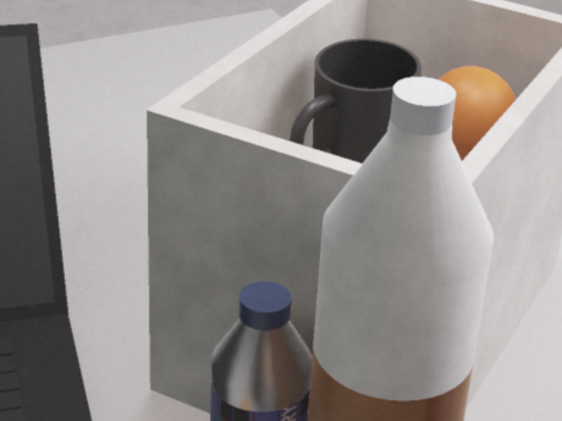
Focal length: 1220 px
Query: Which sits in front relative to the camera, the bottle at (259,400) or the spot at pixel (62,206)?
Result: the bottle at (259,400)
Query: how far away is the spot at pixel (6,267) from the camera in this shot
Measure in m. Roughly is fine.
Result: 0.90 m
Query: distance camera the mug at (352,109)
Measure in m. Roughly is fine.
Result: 0.85 m
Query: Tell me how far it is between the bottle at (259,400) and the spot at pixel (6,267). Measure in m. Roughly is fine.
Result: 0.27 m
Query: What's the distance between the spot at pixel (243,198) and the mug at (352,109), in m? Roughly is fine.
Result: 0.14 m
